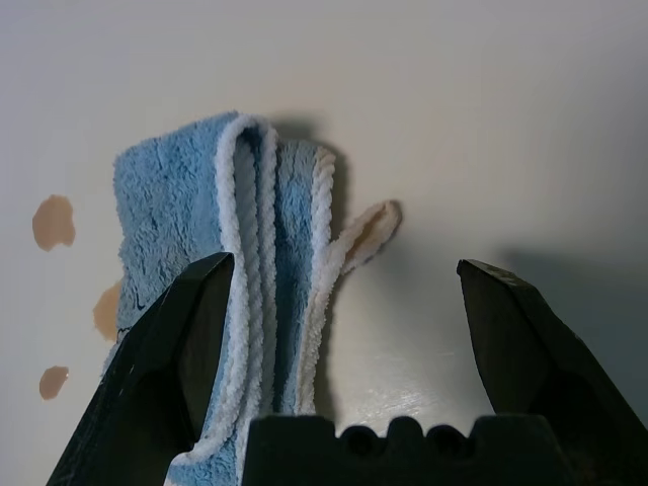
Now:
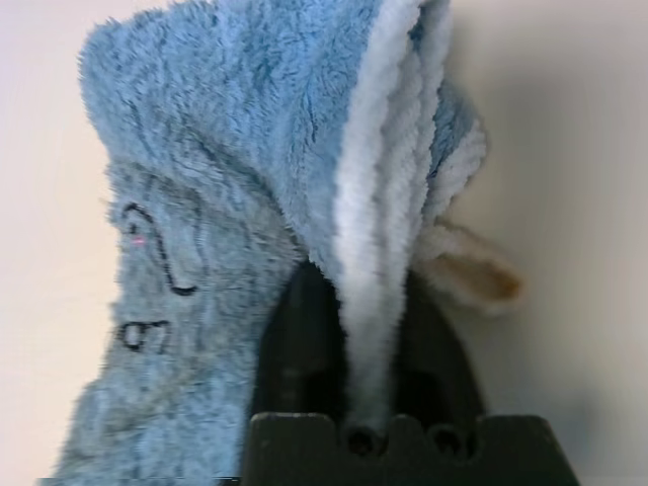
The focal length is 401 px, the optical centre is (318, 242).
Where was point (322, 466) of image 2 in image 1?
on the gripper
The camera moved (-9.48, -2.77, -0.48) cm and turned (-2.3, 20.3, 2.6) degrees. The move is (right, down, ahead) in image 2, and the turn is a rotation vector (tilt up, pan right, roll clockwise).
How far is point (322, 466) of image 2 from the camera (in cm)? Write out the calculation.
Match in image 1: it moves with the camera, so can't triangulate
Depth ≈ 5.8 cm
